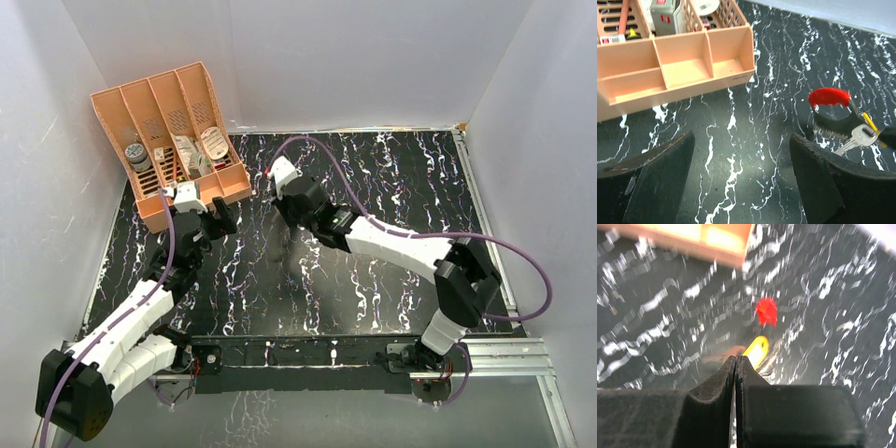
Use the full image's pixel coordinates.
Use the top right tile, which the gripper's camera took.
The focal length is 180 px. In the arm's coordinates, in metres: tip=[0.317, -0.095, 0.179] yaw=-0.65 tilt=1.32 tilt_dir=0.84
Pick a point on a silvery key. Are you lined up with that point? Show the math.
Silvery key: pixel (858, 136)
Where the gripper would land, going straight down: (713, 167)
Gap right in the picture ~ 0.171 m
Gap up in the picture ~ 0.027 m
Picture right, in the arm's axes = (cos(yaw), sin(yaw)) = (cos(-0.65), sin(-0.65)) = (0.796, -0.605)
Picture up, in the arm's axes = (-sin(yaw), cos(yaw)) = (0.605, 0.796)
Move = gap right * picture right + gap up * picture up = 0.171 * (0.796, -0.605) + 0.027 * (0.605, 0.796) = (0.152, -0.082) m
New position = tip + move = (0.317, -0.095) + (0.152, -0.082) = (0.469, -0.177) m
Distance to move = sqrt(0.152**2 + (-0.082)**2) = 0.173 m
Lined up (within 0.02 m)? 0.173 >= 0.02, so no
